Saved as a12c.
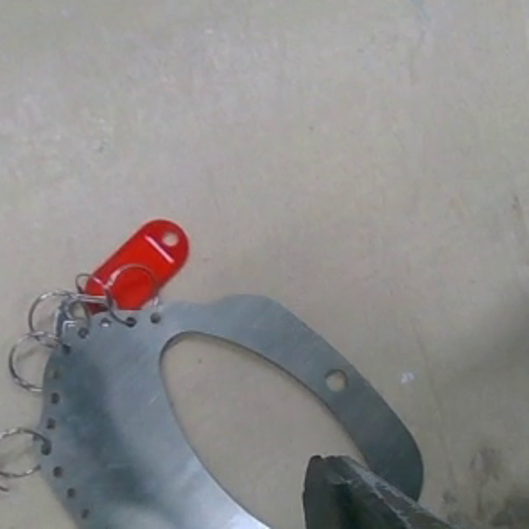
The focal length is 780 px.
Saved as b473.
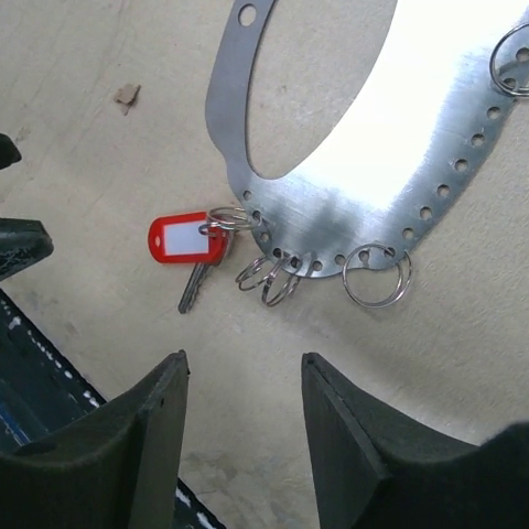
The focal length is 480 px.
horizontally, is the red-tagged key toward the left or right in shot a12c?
Left

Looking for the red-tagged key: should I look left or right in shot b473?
Left

